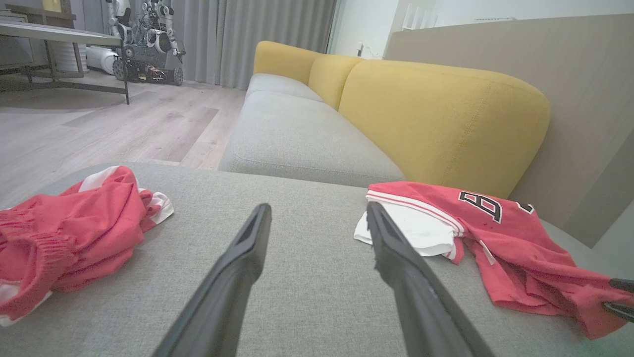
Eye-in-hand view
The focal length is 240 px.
Q: How far away from the viewer does the yellow backrest near 445,114 sit (mm)?
A: Roughly 695 mm from the viewpoint.
Q: Camera-to-surface at 148,32 range (mm)?
A: That's 2577 mm.
Q: Tell me how much more distant the surface at 203,57 is than the surface at 394,113. [mm]
A: 2199 mm farther.
Q: How far does the surface at 293,16 lie from the point of view of this shot (mm)?
A: That's 3134 mm.
Q: what depth is the surface at 382,161 at
[mm]
A: Its depth is about 771 mm.
Q: does the surface at 549,113 exceed 1000 mm in distance from the camera
Answer yes or no.
A: no
Q: distance from the yellow backrest near 445,114 to the surface at 549,113 (mm)?
A: Just about 281 mm.
Q: Distance of the surface at 548,310 from the lens (mm)?
A: Depth: 288 mm.
